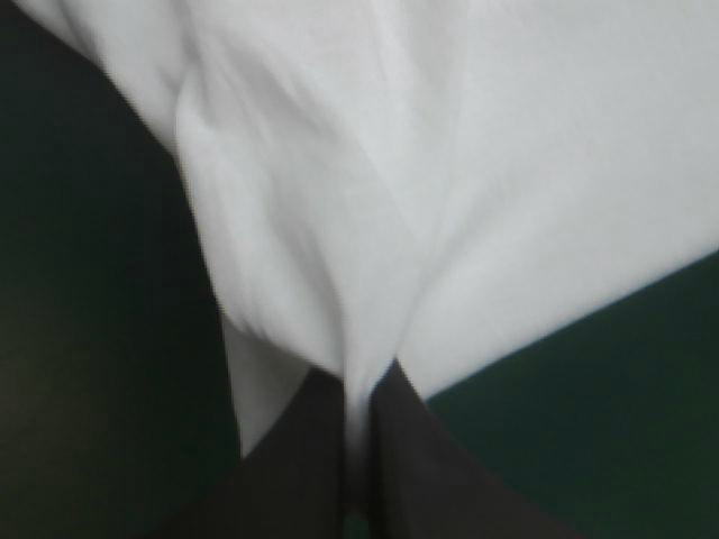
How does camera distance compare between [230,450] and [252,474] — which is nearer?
[252,474]

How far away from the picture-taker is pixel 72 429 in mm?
185

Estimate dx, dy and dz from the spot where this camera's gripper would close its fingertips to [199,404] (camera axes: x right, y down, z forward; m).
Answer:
(-0.055, 0.025, 0.072)

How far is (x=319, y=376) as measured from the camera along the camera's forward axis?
3.97 inches

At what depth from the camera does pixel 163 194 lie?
182mm

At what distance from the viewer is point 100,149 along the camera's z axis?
177mm

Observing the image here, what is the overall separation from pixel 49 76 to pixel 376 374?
0.465ft

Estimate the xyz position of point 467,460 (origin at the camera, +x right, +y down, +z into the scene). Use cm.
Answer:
(1.5, 3.0, 7.6)

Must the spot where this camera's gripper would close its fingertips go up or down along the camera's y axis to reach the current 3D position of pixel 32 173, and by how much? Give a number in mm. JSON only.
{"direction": "up", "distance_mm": 53}

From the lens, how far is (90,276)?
18.1cm

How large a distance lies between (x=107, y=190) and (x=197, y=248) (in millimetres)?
33

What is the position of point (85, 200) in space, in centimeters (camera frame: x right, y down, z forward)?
(-8.6, -1.3, 17.8)

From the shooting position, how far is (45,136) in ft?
0.571

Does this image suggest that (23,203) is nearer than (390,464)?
No

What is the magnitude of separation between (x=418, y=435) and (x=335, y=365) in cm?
2.5

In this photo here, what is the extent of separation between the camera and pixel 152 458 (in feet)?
0.627

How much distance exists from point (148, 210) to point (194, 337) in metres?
0.045

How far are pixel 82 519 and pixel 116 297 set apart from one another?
7.6 centimetres

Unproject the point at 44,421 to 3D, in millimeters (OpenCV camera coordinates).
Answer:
(-101, 59, 183)

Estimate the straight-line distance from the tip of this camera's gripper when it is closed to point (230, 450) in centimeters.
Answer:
9.6

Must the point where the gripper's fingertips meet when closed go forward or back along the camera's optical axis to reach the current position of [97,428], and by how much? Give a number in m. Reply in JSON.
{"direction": "forward", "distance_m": 0.067}

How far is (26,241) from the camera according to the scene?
17.7cm

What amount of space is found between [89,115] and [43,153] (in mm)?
18

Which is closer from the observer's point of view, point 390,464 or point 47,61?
point 390,464

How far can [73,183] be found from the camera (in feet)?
0.580
